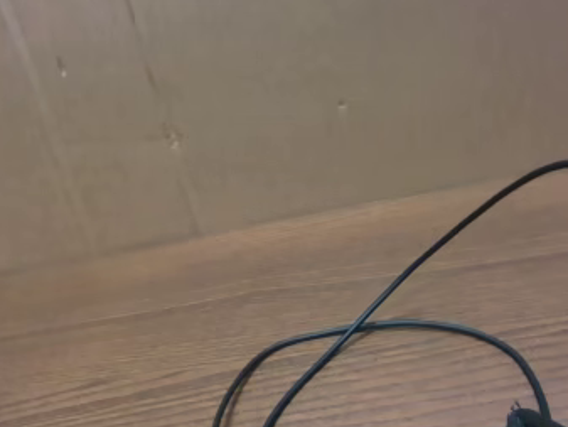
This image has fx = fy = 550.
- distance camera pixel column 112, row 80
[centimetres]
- Depth: 59.6 cm.
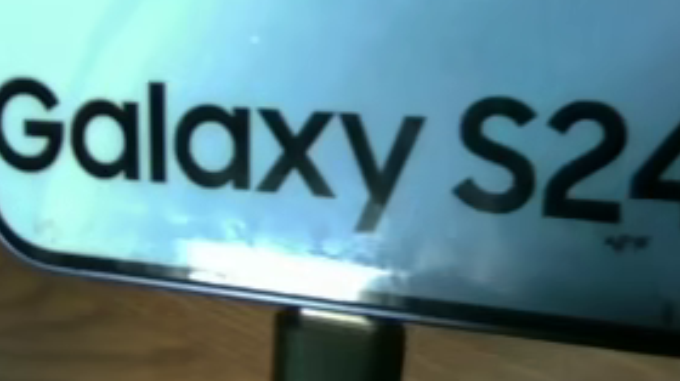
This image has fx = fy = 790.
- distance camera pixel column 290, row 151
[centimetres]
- Depth: 6.5 cm.
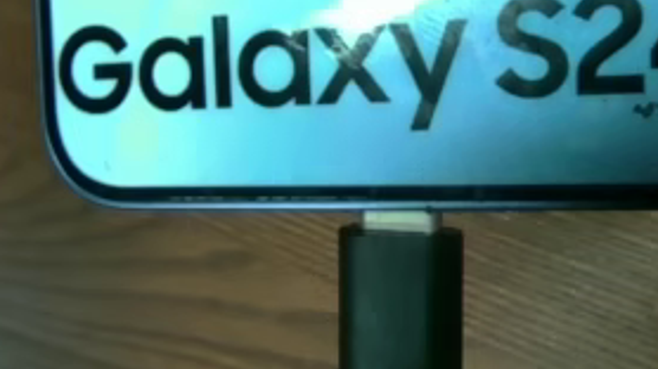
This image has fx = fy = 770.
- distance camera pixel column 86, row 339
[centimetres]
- Depth: 34.2 cm.
